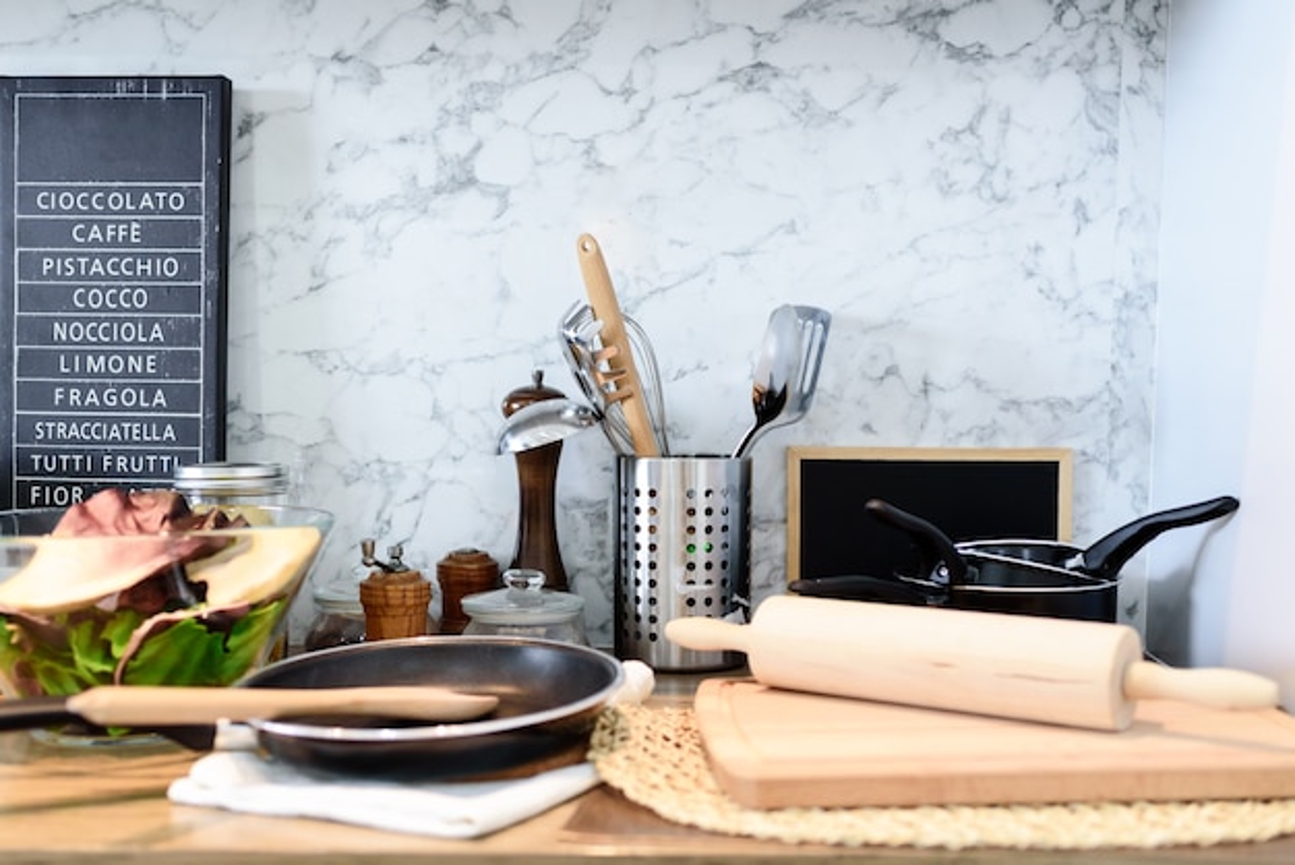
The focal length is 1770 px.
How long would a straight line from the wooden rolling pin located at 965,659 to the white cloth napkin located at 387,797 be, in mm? 388mm
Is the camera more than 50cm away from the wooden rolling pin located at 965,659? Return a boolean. true
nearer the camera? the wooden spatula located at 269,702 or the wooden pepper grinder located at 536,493 the wooden spatula
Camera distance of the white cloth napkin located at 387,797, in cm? 108.8cm
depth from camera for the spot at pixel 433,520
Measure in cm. 159.9cm
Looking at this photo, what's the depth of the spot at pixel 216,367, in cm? 157.0cm
